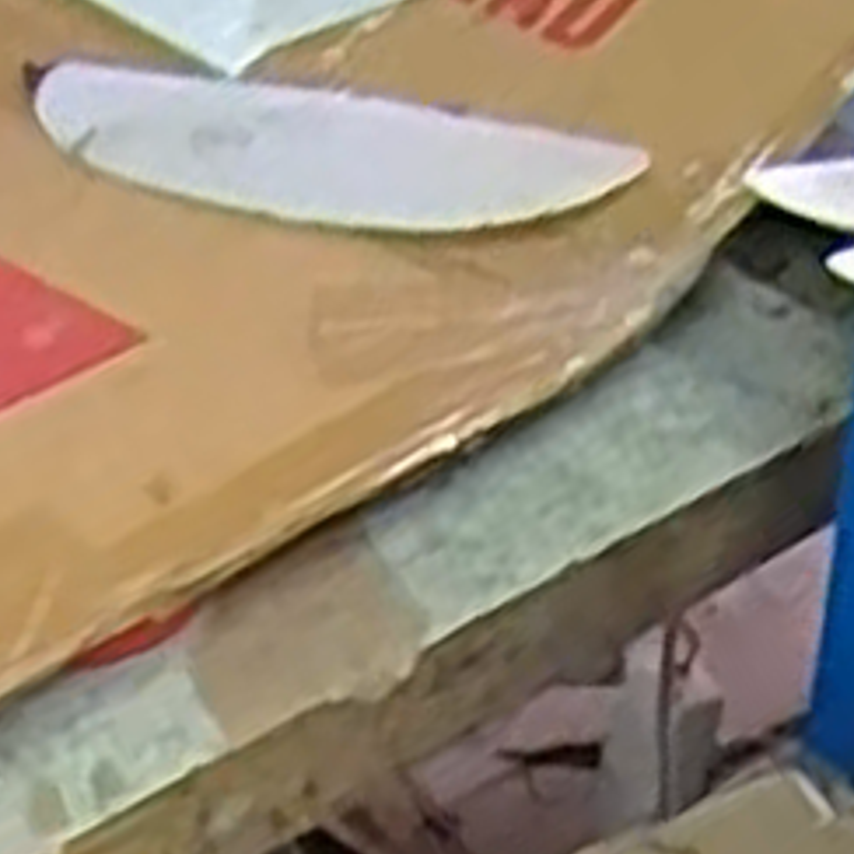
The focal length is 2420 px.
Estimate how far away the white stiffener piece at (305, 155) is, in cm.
72.2
